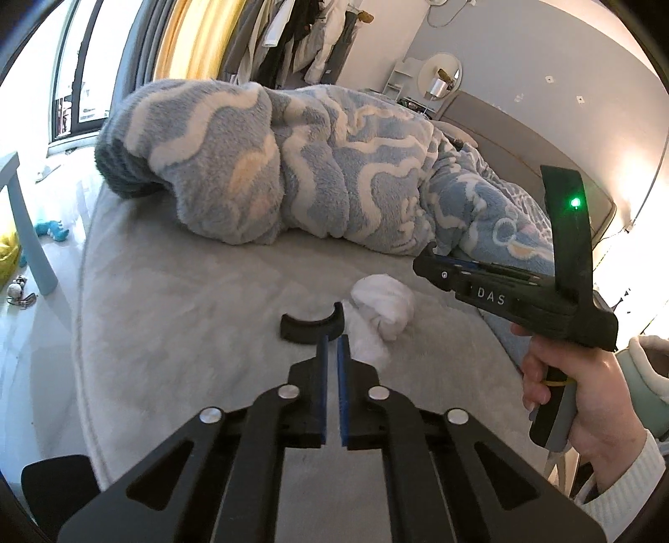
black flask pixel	no black flask in this image
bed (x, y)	(175, 301)
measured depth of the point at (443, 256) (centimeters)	21.9
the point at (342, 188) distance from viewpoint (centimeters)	25.7
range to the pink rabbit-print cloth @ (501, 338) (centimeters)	not found
